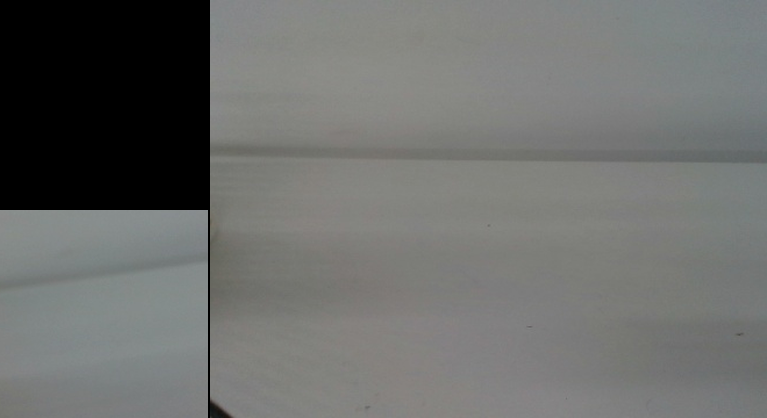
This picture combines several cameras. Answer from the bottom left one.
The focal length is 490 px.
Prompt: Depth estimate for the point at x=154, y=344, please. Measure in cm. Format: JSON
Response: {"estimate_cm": 50.9}

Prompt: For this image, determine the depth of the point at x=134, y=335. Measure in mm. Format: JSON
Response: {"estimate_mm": 522}

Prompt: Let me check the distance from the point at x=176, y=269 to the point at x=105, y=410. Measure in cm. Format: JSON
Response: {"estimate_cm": 23.0}

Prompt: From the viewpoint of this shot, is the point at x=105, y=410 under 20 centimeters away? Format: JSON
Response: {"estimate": false}

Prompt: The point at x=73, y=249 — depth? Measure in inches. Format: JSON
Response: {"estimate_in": 25.0}

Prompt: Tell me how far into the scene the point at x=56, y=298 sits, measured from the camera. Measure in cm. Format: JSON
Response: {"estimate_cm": 57.7}

